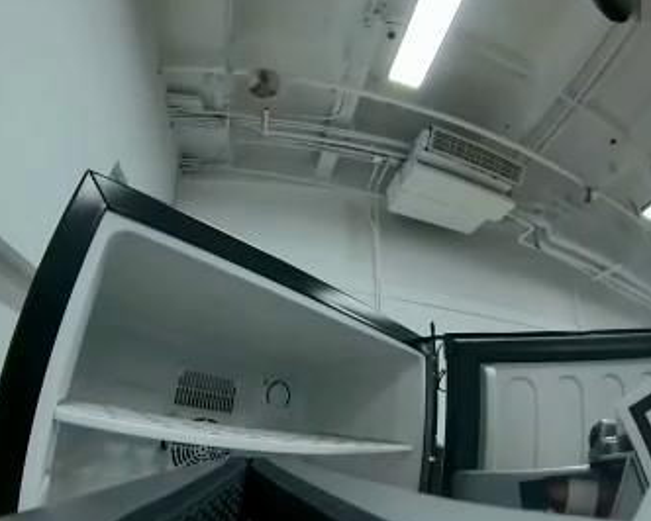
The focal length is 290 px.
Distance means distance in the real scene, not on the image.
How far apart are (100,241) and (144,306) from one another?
0.119 meters

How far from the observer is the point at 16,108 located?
21.83 inches

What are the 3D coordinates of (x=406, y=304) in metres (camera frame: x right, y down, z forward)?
(0.625, 0.323, 2.294)

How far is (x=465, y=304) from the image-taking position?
246.3cm

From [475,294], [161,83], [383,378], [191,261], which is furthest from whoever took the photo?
[475,294]

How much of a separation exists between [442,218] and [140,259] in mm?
2558

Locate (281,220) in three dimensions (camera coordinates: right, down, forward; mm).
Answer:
(-324, -308, 2252)

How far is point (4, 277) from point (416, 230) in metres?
2.722

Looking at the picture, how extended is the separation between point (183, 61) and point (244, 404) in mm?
1944

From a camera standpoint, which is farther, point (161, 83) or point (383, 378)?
point (161, 83)

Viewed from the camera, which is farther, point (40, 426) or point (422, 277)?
point (422, 277)

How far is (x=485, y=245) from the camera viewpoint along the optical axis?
2832 mm

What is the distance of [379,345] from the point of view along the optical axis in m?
0.317

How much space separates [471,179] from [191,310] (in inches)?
92.79

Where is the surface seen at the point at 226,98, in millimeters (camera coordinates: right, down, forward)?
(-576, -1056, 1765)

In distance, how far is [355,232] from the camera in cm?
242.5

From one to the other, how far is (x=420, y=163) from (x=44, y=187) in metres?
2.123

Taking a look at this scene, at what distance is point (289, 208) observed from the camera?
2.314 meters

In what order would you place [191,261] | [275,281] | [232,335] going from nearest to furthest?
[191,261]
[275,281]
[232,335]

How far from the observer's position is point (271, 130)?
202.6cm

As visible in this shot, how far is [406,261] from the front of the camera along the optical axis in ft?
8.072

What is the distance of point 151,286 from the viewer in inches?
7.90

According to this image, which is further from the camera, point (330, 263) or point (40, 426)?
point (330, 263)
